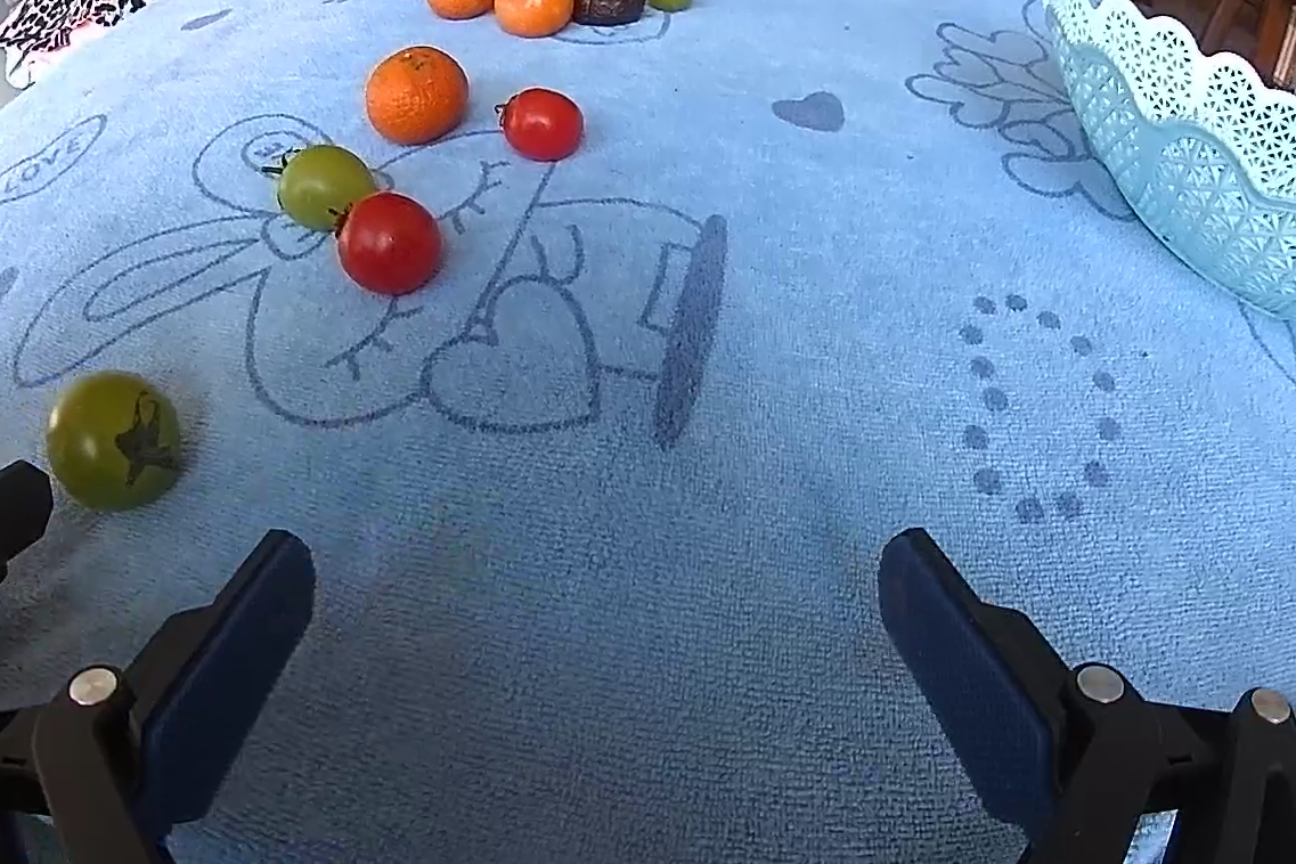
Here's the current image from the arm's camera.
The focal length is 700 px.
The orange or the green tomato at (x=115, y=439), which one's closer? the green tomato
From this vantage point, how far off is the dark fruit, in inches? 12.8 inches
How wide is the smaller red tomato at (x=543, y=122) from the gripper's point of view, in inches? 1.1 inches
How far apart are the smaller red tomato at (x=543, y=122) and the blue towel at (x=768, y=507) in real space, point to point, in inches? 5.9 inches
